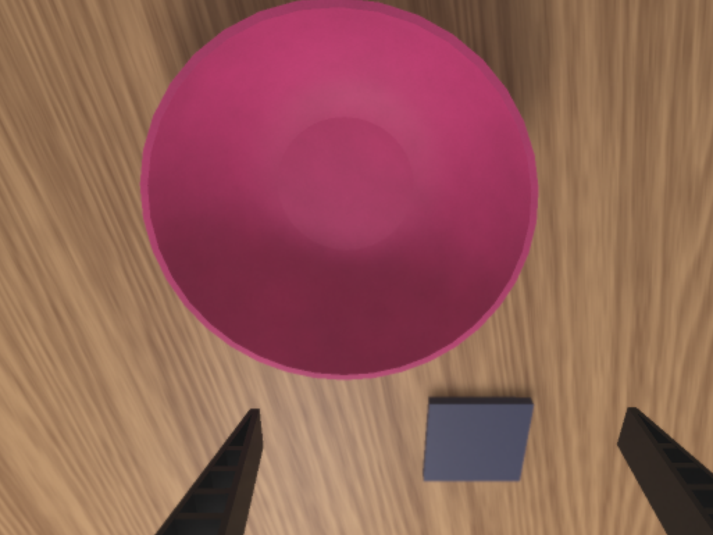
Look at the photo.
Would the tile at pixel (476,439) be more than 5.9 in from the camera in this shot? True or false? true
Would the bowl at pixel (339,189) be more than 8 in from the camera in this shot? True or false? true
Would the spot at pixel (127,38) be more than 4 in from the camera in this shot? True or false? true
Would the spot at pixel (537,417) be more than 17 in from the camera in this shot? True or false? false
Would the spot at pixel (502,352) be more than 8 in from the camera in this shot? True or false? true
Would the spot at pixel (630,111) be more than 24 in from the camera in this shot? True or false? false
